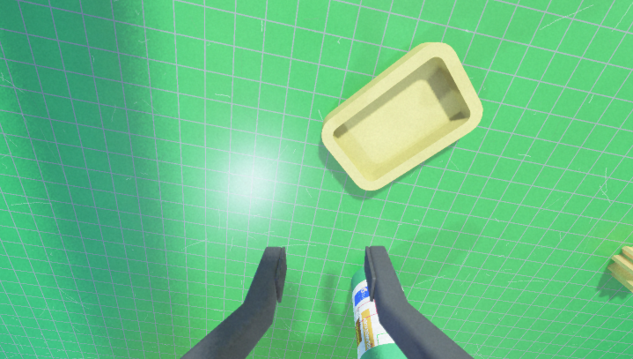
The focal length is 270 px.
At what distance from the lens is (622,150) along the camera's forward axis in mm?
185

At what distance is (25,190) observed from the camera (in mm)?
222

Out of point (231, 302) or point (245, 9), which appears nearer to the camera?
point (245, 9)

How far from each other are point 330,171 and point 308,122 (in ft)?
0.135

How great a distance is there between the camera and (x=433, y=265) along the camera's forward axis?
243mm

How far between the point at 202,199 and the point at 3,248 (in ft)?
0.649

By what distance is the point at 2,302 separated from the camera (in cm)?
28.6

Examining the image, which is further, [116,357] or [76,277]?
[116,357]

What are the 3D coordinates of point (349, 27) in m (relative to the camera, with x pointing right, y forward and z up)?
(0.020, 0.158, 0.091)

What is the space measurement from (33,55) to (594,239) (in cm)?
44.1

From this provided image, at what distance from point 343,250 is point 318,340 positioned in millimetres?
133

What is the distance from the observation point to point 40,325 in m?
0.302

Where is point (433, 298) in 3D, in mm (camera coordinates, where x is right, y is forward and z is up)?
(117, 263, -118)

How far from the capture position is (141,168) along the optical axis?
0.683 feet

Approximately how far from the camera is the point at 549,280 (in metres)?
0.246

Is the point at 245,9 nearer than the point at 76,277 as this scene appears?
Yes

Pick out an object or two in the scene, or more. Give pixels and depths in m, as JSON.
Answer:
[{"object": "bottle", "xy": [378, 345], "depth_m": 0.182}, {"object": "tray", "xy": [402, 116], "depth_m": 0.178}]

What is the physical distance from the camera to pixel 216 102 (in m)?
0.183
